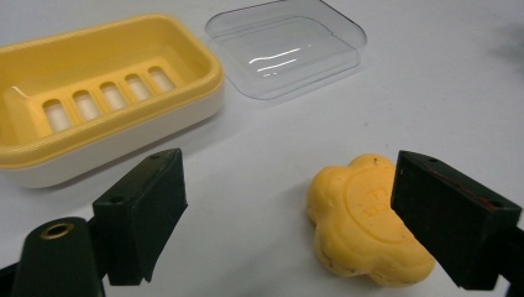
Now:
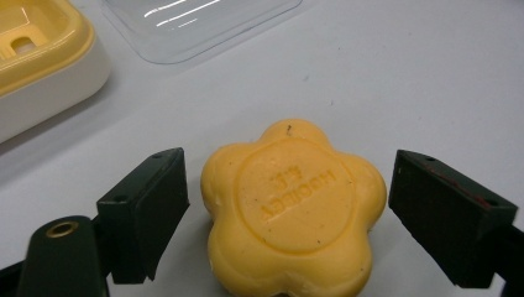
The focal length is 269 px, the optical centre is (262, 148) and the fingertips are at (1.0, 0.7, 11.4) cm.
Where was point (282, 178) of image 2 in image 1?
[375, 193]
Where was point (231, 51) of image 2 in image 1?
[310, 96]
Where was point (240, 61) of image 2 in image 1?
[316, 104]
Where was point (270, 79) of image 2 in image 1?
[339, 122]
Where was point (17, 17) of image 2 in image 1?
[152, 51]
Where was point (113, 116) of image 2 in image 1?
[221, 135]
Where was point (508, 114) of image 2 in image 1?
out of view
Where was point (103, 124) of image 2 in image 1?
[214, 140]
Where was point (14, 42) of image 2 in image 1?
[149, 69]
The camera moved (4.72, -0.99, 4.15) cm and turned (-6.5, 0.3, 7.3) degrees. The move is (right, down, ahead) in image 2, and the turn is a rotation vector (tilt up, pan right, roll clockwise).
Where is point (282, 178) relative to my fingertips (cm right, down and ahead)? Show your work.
Same point in image 1: (375, 193)
Lens distortion: small
Without the rotation = (375, 193) rotated by (6.5, -0.3, -7.3) degrees = (375, 148)
Parallax in x = 375 - 282 = 93 px
Pixels from centre = 375 - 262 = 113 px
Depth = (focal length × move right - pixels from centre × move ahead) / parallax = (269 × 4.72 - 113 × 4.15) / 93 = (1269.68 - 468.95) / 93 = 800.73 / 93 = 8.6 cm
Right of the camera = (x - centre x) × depth / focal length = (282 - 262) × 8.6 / 269 = 0.6 cm
Down from the camera = (y - centre y) × depth / focal length = (178 - 148) × 8.6 / 269 = 1.0 cm
Offset = (right, down, depth) - fingertips = (0.6, 1.0, 8.6) - (1.0, 0.7, 11.4) = (-0.4, 0.3, -2.8) cm
Between the fingers? maybe
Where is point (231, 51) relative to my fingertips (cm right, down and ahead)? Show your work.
Same point in image 1: (310, 96)
Lens distortion: small
Without the rotation = (310, 96) rotated by (6.5, -0.3, -7.3) degrees = (301, 58)
Parallax in x = 301 - 231 = 70 px
Pixels from centre = 301 - 262 = 39 px
Depth = (focal length × move right - pixels from centre × move ahead) / parallax = (269 × 4.72 - 39 × 4.15) / 70 = (1269.68 - 161.85) / 70 = 1107.83 / 70 = 15.8 cm
Right of the camera = (x - centre x) × depth / focal length = (231 - 262) × 15.8 / 269 = -1.8 cm
Down from the camera = (y - centre y) × depth / focal length = (51 - 148) × 15.8 / 269 = -5.7 cm
Offset = (right, down, depth) - fingertips = (-1.8, -5.7, 15.8) - (1.0, 0.7, 11.4) = (-2.8, -6.4, 4.4) cm
Between the fingers? no
